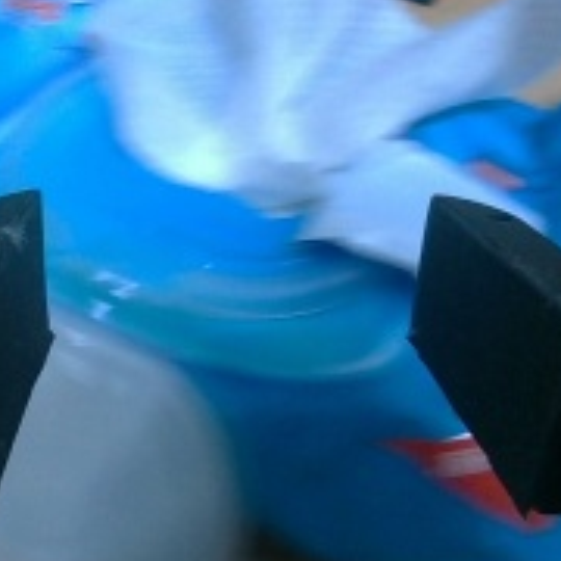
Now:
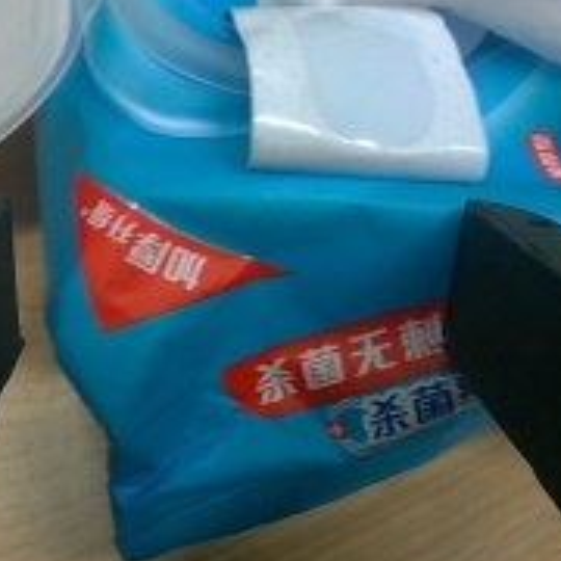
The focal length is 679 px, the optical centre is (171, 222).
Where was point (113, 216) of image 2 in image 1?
moved
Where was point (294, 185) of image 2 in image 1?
out of view
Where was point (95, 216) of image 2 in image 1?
moved
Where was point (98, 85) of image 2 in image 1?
moved
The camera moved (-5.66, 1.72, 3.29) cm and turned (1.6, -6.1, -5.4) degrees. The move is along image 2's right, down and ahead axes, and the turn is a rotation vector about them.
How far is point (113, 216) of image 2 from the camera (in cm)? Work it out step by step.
Same point in image 1: it moved, so can't triangulate
Depth ≈ 10.6 cm
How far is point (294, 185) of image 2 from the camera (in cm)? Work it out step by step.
Same point in image 1: out of view, so can't triangulate
Depth ≈ 10.3 cm
